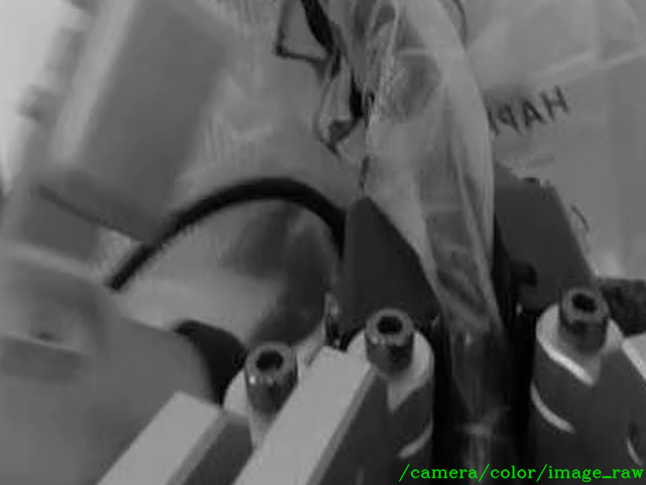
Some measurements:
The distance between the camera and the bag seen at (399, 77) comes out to 0.11 meters.
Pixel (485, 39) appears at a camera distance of 0.36 meters.
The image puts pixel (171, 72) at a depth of 0.14 meters.
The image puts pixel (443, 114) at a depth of 0.10 meters.
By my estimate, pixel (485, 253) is 0.10 meters from the camera.
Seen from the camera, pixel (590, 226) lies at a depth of 0.37 meters.
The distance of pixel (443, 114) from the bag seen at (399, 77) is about 0.01 meters.
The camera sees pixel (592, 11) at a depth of 0.34 meters.
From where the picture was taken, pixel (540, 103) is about 0.35 meters away.
